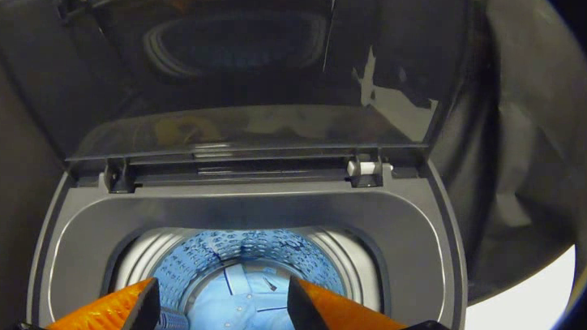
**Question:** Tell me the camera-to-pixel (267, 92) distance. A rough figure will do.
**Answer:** 18 cm

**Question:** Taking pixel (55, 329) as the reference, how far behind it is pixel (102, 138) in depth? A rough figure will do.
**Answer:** 13 cm

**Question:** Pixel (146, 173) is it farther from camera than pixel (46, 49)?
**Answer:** Yep

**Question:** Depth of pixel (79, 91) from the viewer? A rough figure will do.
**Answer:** 15 cm

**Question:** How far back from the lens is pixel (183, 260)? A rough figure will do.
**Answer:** 23 cm

